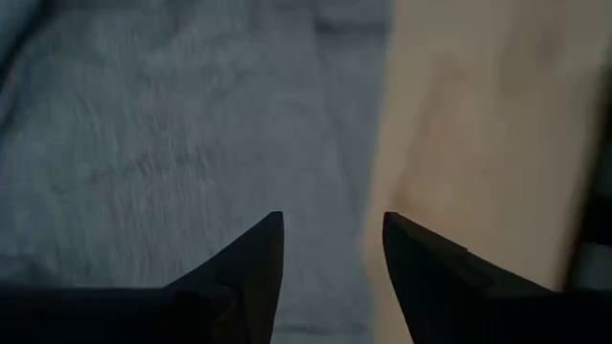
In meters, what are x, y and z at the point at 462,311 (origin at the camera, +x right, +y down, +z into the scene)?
(0.030, 0.027, 0.061)

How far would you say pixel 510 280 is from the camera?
0.204 feet

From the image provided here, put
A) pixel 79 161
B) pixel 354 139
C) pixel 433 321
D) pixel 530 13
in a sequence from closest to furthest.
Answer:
pixel 433 321 → pixel 79 161 → pixel 354 139 → pixel 530 13

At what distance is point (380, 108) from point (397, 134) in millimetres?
20

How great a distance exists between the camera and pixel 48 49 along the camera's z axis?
15.3 cm

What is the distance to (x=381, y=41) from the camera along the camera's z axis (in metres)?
0.202

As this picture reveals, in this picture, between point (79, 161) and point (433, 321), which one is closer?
point (433, 321)

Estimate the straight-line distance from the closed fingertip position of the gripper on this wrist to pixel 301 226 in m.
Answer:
0.077

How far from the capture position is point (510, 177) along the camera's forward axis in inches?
8.84

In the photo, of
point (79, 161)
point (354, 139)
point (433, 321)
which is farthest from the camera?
point (354, 139)

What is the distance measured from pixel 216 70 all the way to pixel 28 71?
0.294ft

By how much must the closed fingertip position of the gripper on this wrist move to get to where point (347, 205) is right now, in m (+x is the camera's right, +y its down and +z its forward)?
(0.014, 0.000, 0.082)

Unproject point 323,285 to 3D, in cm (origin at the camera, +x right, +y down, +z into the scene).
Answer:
(0.9, 6.6, 18.6)

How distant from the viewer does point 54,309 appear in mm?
35

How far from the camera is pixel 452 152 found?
21.3cm

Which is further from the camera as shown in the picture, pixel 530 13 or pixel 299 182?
pixel 530 13

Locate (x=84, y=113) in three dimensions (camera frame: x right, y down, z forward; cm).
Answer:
(-11.4, -3.2, 15.6)

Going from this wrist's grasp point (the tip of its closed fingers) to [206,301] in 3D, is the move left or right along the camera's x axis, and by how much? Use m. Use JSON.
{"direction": "left", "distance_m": 0.024}

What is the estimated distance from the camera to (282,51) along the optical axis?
7.27 inches

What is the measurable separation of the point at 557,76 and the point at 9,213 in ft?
1.192

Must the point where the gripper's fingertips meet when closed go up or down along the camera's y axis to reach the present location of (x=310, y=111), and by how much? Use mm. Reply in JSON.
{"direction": "up", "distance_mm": 58}

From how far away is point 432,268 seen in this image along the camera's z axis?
0.071 meters

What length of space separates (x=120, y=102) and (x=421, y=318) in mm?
169

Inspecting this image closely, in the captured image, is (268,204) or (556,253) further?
(556,253)

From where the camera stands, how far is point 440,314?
0.069 meters

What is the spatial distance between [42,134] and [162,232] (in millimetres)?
75

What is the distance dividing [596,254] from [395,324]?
0.578 feet
